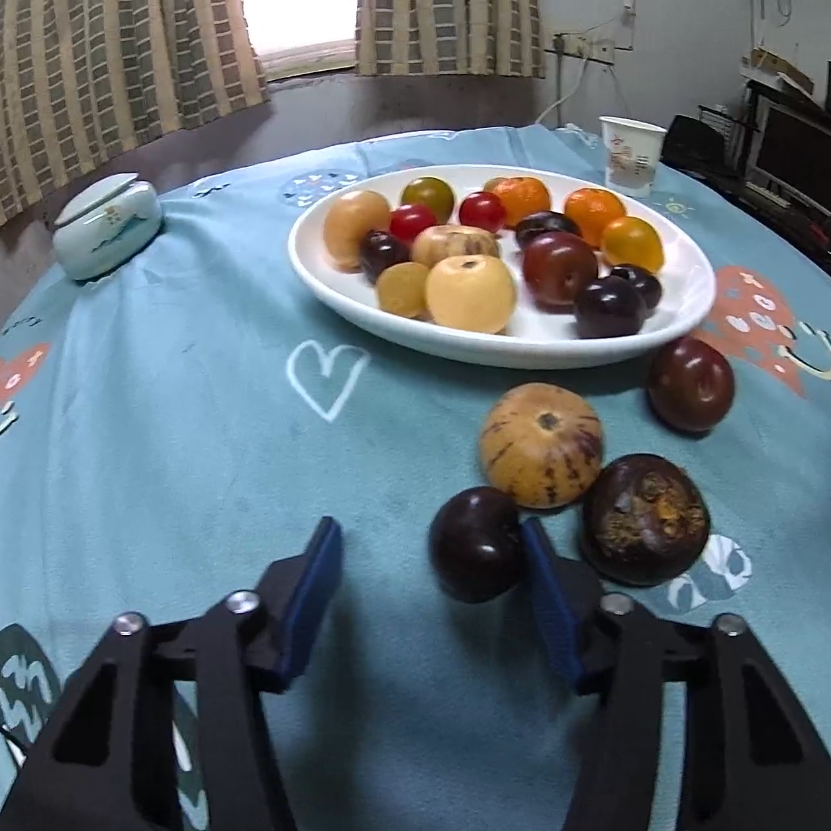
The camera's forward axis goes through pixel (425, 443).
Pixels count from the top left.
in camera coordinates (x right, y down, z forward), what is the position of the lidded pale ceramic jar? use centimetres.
(-31.7, -19.1, 27.3)

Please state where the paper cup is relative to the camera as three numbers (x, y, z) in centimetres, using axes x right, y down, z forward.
(20.8, -26.9, 31.4)

